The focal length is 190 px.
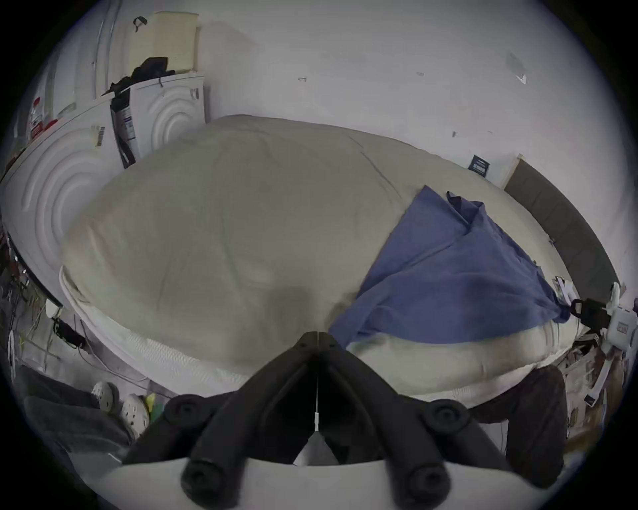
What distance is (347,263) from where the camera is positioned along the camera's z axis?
245 mm

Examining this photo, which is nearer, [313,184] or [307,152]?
[313,184]

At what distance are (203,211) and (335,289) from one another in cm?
25.1

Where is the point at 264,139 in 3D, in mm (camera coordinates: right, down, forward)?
(-184, -392, 541)

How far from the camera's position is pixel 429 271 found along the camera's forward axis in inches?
9.54

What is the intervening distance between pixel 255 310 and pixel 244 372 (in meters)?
0.07

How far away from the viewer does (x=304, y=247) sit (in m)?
0.25

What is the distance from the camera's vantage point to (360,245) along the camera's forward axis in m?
0.27

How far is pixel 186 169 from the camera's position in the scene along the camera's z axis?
1.215 feet

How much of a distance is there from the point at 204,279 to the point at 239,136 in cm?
60.3

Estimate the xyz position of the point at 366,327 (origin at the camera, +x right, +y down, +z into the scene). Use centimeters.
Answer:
(4.8, 7.3, 18.0)

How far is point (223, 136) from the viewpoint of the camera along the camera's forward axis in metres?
0.55

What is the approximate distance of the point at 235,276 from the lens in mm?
210

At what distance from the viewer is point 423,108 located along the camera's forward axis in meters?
0.77

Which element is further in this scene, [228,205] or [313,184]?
[313,184]

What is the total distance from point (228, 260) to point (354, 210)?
0.22 meters

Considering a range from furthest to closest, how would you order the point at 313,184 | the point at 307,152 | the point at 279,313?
the point at 307,152
the point at 313,184
the point at 279,313

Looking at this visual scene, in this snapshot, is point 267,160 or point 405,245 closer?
point 405,245

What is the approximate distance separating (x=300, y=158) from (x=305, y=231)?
11.22 inches

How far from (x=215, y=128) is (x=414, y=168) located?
2.775 feet

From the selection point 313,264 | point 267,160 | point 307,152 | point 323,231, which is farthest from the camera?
point 307,152

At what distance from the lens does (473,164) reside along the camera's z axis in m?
0.93

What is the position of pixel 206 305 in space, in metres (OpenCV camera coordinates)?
(-0.126, 0.055, 0.181)
